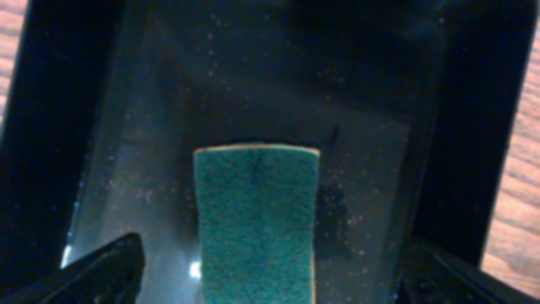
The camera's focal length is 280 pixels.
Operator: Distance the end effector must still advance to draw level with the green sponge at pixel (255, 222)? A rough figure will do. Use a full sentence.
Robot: In the pointing direction, the distance still to close between the jaws and the green sponge at pixel (255, 222) is 3 centimetres.
